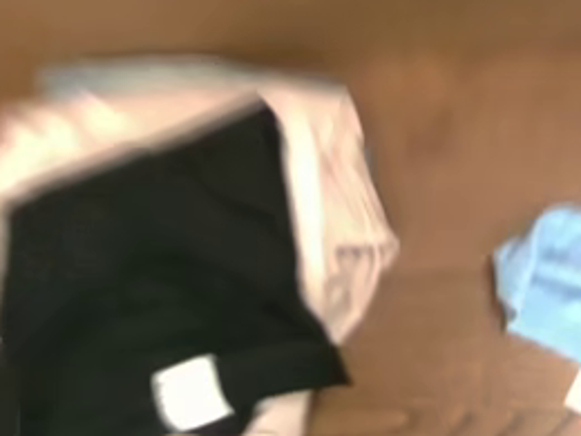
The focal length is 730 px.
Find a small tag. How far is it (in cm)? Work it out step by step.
Position in the image: (193, 403)
Edge pixels: (156, 406), (218, 385)
Apparent span = sqrt((218 - 156)^2 + (406 - 385)^2) = 65 px
Actual span: about 3.4 cm
Depth = focal length * actual span / apparent span = 730 * 3.4 / 65 = 38.2 cm
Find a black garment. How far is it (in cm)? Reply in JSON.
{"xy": [153, 285], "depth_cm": 39.4}
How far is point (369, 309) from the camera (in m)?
0.485
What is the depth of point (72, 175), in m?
0.443
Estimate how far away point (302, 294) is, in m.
0.397
